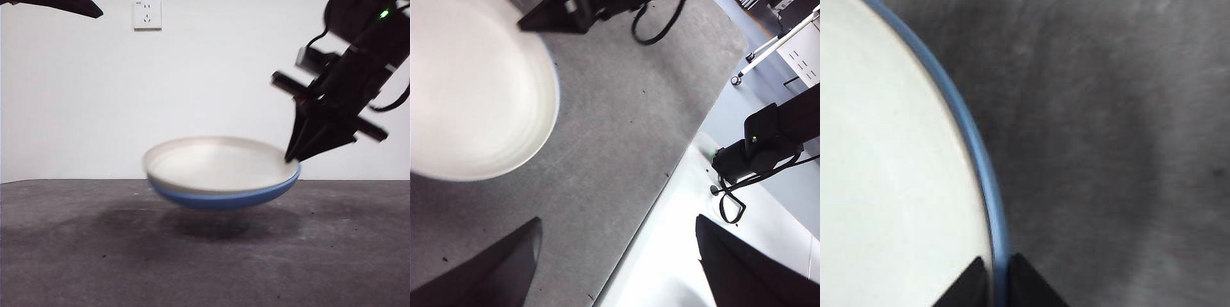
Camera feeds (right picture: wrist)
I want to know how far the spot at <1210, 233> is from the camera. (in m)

~0.19 meters

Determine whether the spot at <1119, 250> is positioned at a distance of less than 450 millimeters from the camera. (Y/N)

Y

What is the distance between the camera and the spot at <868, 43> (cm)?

~14 centimeters

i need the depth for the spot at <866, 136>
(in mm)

~144 millimeters

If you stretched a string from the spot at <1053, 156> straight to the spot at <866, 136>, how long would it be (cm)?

~10 centimeters

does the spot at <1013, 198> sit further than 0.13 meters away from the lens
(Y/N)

Y

